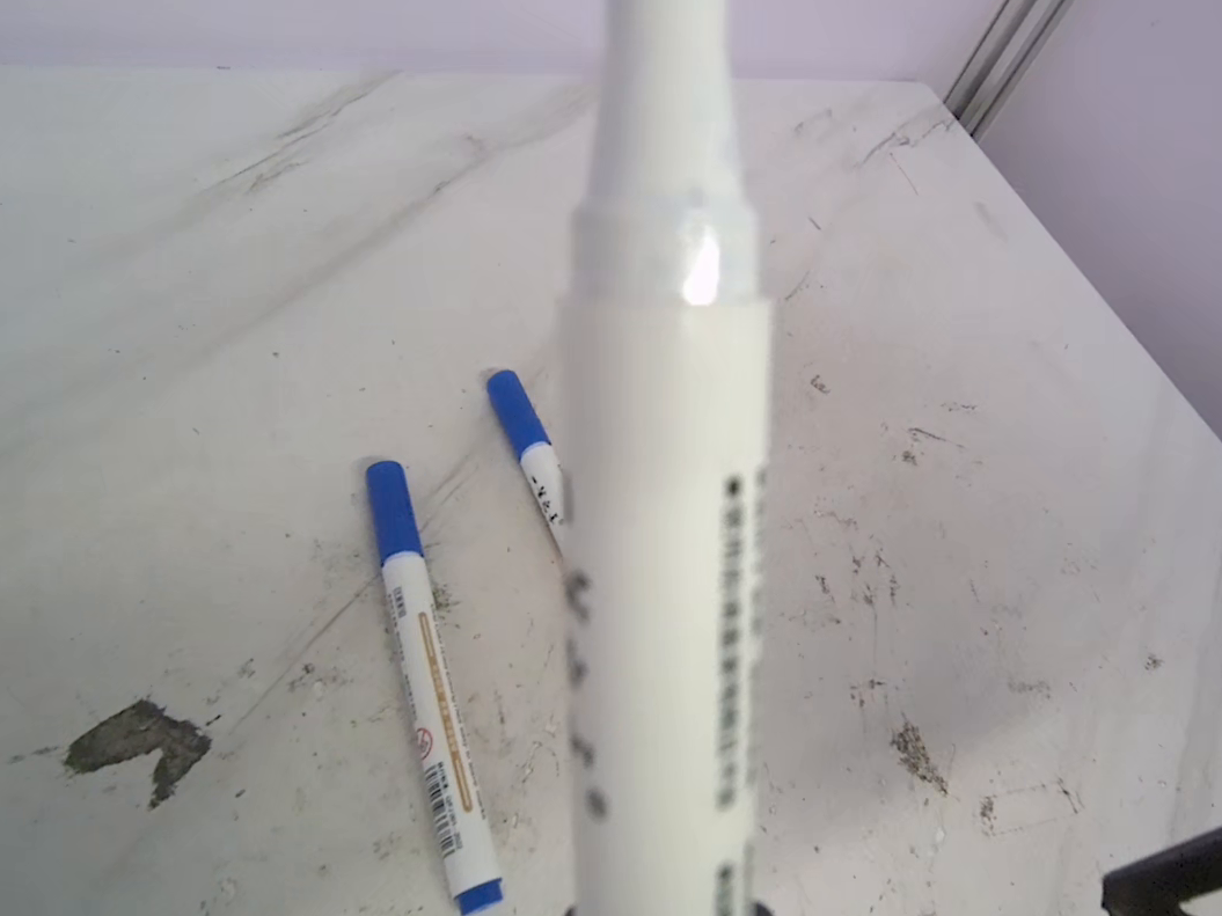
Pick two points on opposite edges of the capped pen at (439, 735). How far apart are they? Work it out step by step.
Physical span ≈ 13.8 cm
Opposite edges: (374, 463), (481, 910)
Apparent span = √((481 - 374)² + (910 - 463)²) = 460 px
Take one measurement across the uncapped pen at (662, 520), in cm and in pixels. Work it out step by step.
Physical span ≈ 1.2 cm
Opposite edges: (565, 517), (760, 523)
Apparent span = √((760 - 565)² + (523 - 517)²) = 195 px
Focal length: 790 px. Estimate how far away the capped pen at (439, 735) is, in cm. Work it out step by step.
Depth = focal length × physical span / apparent span = 790 × 13.8 / 460 = 23.7 cm
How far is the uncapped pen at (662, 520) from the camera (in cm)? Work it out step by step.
Depth = focal length × physical span / apparent span = 790 × 1.2 / 195 = 4.9 cm
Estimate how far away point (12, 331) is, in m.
0.259
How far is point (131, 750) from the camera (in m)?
0.214
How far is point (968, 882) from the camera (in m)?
0.282
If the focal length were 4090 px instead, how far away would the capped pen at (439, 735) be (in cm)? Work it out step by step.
Depth = focal length × physical span / apparent span = 4090 × 13.8 / 460 = 122.7 cm
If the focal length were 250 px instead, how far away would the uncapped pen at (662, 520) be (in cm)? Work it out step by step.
Depth = focal length × physical span / apparent span = 250 × 1.2 / 195 = 1.5 cm
